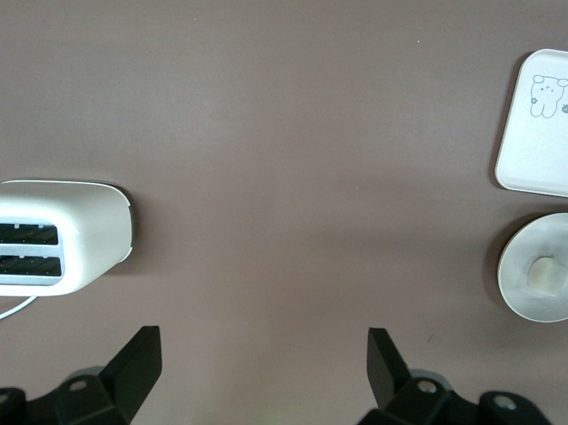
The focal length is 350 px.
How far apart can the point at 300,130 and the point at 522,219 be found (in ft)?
1.358

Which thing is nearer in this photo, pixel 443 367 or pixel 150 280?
pixel 150 280

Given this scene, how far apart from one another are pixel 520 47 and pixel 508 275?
37.5 centimetres

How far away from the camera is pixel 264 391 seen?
2.140ft

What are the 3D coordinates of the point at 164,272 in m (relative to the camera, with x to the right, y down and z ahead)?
(-0.206, 0.103, 0.606)

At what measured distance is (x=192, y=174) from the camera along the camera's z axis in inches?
22.66

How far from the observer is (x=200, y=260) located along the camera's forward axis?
0.603 m

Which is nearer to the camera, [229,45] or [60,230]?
[60,230]

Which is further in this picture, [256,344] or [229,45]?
[256,344]

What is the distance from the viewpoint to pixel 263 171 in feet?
1.894

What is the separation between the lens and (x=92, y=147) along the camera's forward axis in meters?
0.564

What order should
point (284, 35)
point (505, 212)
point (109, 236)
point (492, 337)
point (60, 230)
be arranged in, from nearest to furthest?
point (60, 230) < point (109, 236) < point (284, 35) < point (505, 212) < point (492, 337)

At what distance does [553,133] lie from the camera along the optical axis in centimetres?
57.0

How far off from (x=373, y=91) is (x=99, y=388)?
21.64 inches

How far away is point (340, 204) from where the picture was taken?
590 millimetres

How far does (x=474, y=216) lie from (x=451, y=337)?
23.0 centimetres

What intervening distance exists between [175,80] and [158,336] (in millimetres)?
480

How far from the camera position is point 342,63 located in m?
0.548

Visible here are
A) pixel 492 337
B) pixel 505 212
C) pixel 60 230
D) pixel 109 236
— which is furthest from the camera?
pixel 492 337

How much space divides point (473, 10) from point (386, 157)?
0.837 ft

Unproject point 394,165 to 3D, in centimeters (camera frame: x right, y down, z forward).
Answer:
(18.2, -7.8, 57.9)

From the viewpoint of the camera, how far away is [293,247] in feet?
1.976

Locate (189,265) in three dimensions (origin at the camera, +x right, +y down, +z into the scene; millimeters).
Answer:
(-163, 90, 604)
